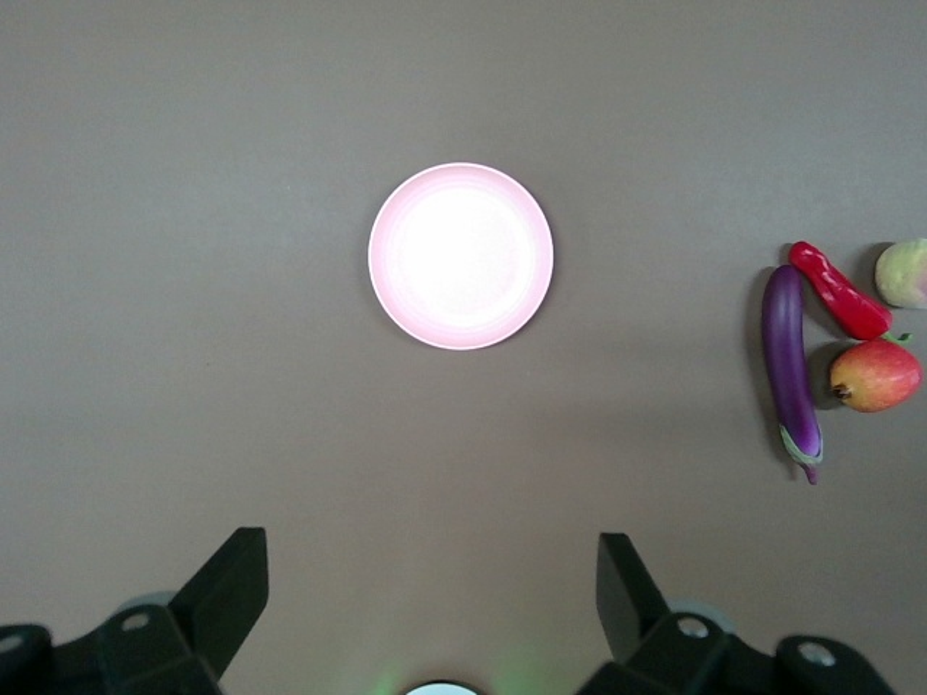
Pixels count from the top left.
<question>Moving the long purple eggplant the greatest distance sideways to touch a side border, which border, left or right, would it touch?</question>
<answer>left</answer>
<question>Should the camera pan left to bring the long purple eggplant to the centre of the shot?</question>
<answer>no</answer>
